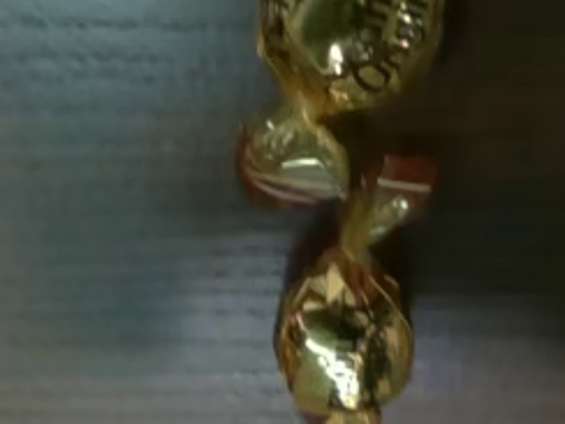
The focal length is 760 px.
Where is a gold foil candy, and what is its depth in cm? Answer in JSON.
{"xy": [346, 339], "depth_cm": 11.1}
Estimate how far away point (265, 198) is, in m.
0.10
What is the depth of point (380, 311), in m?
0.11
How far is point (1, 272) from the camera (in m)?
0.12
